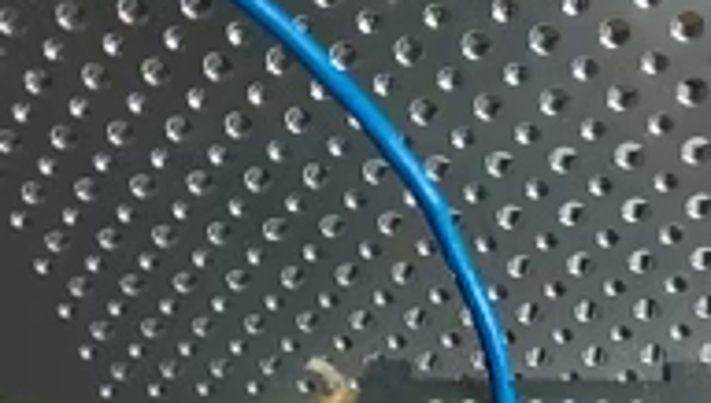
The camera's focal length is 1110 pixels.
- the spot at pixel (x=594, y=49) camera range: 31.3 cm
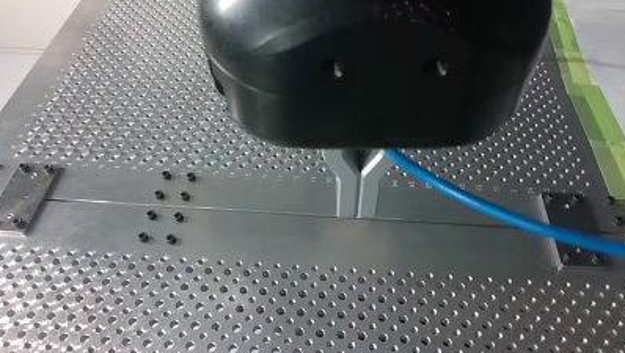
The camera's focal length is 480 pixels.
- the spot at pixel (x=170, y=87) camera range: 69.2 cm
